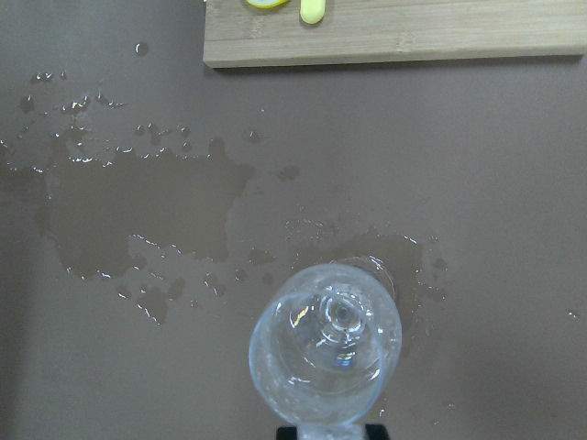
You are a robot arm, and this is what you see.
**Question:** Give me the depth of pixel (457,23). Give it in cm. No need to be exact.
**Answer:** 35

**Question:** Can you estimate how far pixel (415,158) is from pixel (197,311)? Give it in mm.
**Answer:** 252

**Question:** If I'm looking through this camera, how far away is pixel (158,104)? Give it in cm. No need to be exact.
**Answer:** 43

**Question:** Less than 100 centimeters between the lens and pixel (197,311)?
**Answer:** Yes.

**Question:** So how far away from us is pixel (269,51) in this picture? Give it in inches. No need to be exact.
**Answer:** 15

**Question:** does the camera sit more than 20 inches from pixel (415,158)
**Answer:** No.

